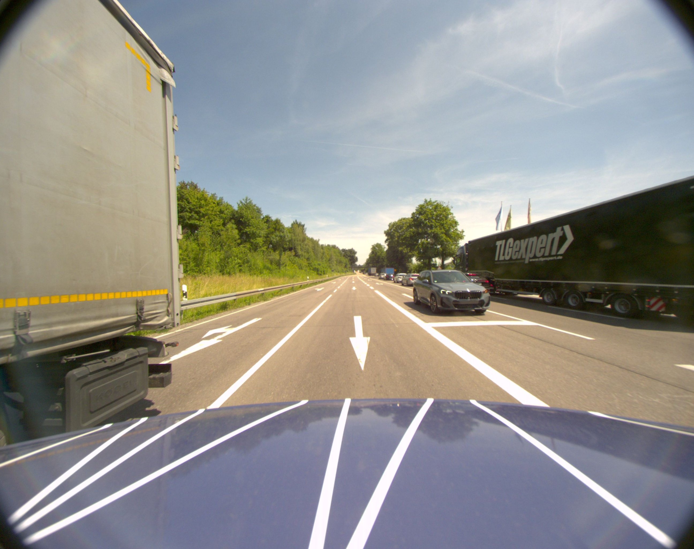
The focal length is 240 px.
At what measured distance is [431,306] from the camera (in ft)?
29.8

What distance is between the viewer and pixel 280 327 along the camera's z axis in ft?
26.0

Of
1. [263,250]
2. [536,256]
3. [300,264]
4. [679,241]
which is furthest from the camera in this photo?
[300,264]

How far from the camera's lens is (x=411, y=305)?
1208 centimetres

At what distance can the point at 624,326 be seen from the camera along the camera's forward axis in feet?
23.4

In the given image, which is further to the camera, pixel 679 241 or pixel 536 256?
pixel 536 256

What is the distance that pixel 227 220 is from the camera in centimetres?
4710

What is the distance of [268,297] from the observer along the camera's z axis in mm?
16665

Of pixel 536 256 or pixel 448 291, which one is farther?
pixel 536 256

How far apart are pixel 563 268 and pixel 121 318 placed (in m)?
14.0

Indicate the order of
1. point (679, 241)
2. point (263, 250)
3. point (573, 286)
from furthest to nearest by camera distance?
point (263, 250) → point (573, 286) → point (679, 241)

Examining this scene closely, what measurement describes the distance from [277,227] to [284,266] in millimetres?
8947

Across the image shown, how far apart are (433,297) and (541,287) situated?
670 centimetres

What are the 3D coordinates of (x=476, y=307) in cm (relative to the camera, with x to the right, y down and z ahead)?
(425, 99, 806)

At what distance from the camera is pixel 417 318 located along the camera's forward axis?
8744 millimetres

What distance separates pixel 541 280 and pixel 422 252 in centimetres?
3858

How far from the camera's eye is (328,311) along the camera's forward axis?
1107 centimetres

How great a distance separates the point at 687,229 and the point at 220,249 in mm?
44311

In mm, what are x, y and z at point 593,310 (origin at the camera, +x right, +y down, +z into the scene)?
(9269, 1264, 9217)

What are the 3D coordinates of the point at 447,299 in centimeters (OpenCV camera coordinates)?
(331, 74, 813)

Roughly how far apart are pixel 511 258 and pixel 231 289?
18.7 metres

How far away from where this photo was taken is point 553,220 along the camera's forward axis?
10942 mm

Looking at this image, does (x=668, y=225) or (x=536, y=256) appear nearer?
(x=668, y=225)
